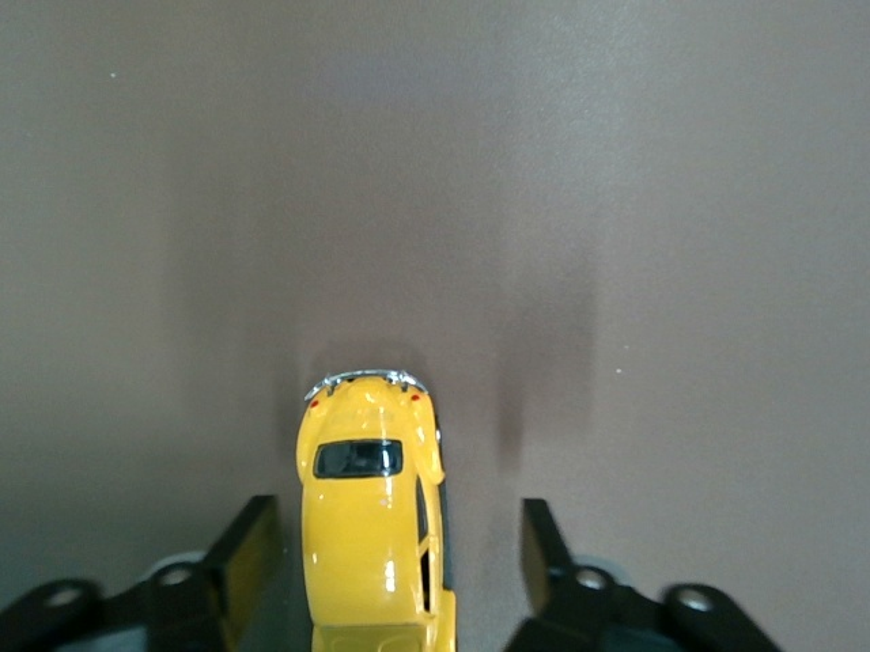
* **the car at pixel (370, 523) left-right offset:** left 0.9 cm
* **measured depth of the car at pixel (370, 523):** 15.2 cm
